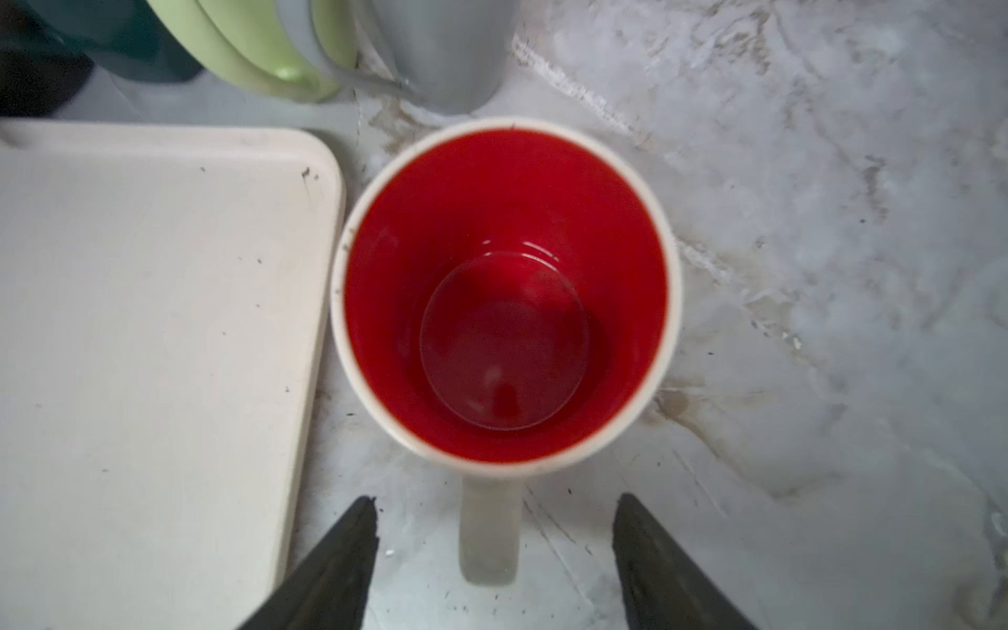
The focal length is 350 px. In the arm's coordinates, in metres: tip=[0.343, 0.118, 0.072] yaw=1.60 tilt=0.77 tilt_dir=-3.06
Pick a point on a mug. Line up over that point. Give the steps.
Mug: pixel (442, 42)
Going straight down, the gripper lands at: (498, 482)
Error right in the image ≈ -0.020 m
Error up in the image ≈ 0.160 m
Image right, in the arm's axes = (cos(yaw), sin(yaw)) = (cos(1.60), sin(1.60)) = (-0.029, 1.000)
Image up, in the arm's axes = (-sin(yaw), cos(yaw)) = (-1.000, -0.029)
Move = error right × image right + error up × image up = -0.020 × (-0.029, 1.000) + 0.160 × (-1.000, -0.029) = (-0.159, -0.025) m
New position = tip + move = (0.343, 0.118) + (-0.159, -0.025) = (0.184, 0.093) m
Length of the move = √((-0.159)² + (-0.025)²) = 0.161 m
Lined up before the move (within 0.02 m)? 0.161 ≥ 0.02, so no
